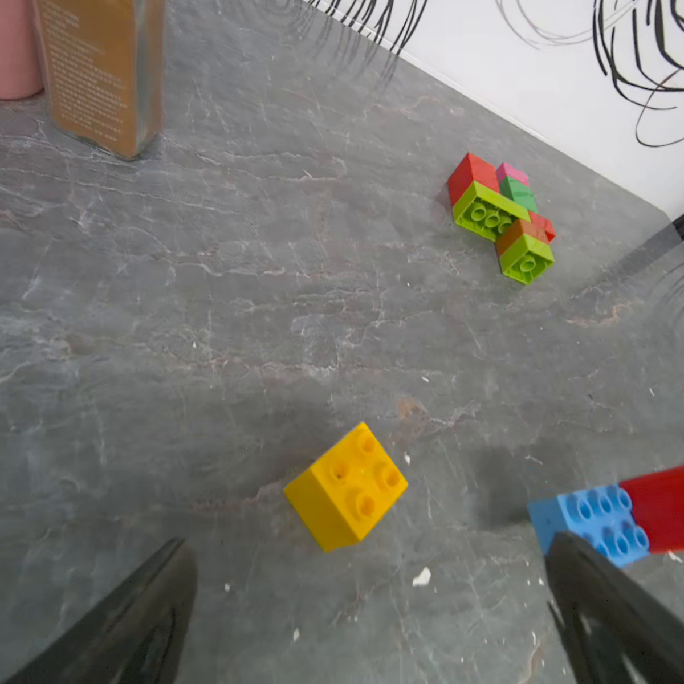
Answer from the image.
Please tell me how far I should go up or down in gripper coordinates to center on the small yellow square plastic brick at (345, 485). Down by 2.6 centimeters.
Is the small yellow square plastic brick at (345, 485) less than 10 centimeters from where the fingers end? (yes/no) Yes.
